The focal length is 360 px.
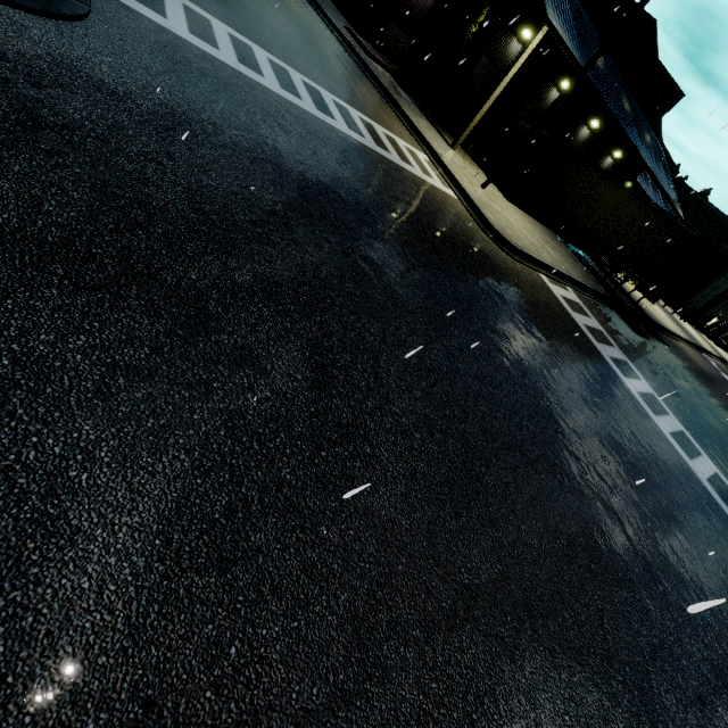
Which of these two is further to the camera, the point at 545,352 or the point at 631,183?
the point at 631,183

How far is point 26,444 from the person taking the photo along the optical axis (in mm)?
2184

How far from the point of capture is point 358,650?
8.38ft

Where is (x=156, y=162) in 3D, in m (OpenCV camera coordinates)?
(-2.55, -2.48, 4.48)

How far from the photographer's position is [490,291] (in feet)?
29.4

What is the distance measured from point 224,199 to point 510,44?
23863 millimetres

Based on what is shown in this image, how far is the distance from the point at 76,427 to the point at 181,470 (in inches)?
27.8

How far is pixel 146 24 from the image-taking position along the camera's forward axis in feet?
21.9

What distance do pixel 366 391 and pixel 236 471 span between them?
5.90 ft

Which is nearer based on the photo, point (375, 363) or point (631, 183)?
point (375, 363)

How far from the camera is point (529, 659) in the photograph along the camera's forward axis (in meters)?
3.32

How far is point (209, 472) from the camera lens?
2.69 m

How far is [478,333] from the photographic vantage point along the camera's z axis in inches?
276

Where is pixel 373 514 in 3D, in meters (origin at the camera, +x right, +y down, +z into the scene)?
(0.09, 1.36, 3.28)

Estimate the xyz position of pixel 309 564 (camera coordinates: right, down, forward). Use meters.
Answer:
(-0.40, 1.49, 2.71)

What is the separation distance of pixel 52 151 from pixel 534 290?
11.6m

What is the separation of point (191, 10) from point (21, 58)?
21.3 feet

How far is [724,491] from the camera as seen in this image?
10328 millimetres

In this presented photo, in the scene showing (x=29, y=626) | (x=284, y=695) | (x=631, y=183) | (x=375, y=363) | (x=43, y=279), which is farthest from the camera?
(x=631, y=183)

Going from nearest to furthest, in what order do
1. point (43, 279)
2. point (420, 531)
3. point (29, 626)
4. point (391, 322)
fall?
point (29, 626)
point (43, 279)
point (420, 531)
point (391, 322)

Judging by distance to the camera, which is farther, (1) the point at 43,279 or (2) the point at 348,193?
(2) the point at 348,193

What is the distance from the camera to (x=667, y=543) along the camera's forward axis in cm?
633

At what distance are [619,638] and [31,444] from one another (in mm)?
5945
